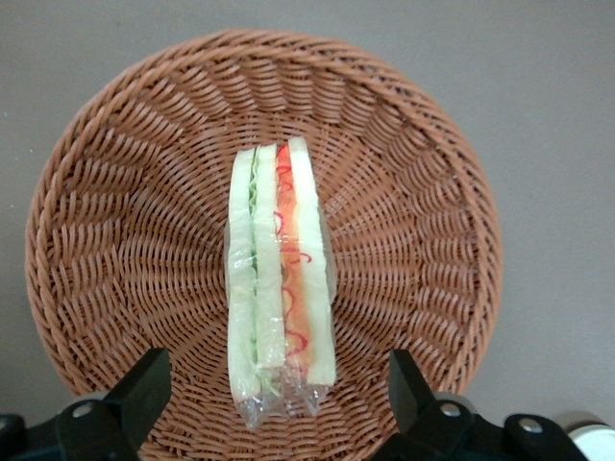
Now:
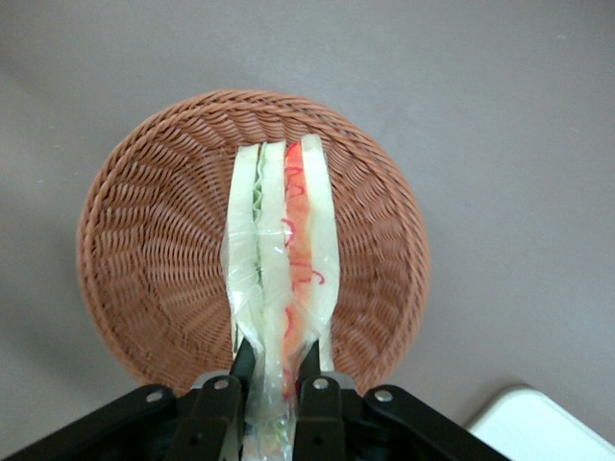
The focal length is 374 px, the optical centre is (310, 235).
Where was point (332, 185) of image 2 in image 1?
[368, 169]
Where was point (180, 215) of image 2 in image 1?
[170, 206]
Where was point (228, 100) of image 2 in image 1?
[241, 43]
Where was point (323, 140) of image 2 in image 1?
[364, 106]
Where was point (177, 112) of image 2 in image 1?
[173, 57]
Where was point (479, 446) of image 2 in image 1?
on the gripper
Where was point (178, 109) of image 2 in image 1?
[175, 54]
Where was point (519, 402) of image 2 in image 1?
[592, 443]
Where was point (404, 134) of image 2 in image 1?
[454, 107]
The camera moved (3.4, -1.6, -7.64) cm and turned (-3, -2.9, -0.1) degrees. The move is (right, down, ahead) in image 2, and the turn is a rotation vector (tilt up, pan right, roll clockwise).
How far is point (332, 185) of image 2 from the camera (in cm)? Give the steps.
Match in image 1: (368, 169)
Lens distortion: small
Corrected for the turn = (368, 169) rotated by (3, 2.9, 0.1) degrees = (388, 148)
Parallax in x = 388 − 332 = 56 px
Pixels from centre = 388 − 310 = 78 px
Depth = (focal length × move right − pixels from centre × move ahead) ÷ parallax = (374 × 3.4 − 78 × (-7.64)) ÷ 56 = (1271.6 − (-595.92)) ÷ 56 = 1867.52 ÷ 56 = 33.3 cm
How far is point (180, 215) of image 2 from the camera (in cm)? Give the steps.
Match in image 1: (170, 206)
Lens distortion: small
Corrected for the turn = (170, 206) rotated by (3, 2.9, 0.1) degrees = (191, 187)
Parallax in y = 187 − 215 = -28 px
Pixels from centre = 187 − 235 = -48 px
Depth = (focal length × move down − pixels from centre × move ahead) ÷ parallax = (374 × (-1.6) − (-48) × (-7.64)) ÷ (-28) = (-598.4 − 366.72) ÷ (-28) = -965.12 ÷ (-28) = 34.5 cm
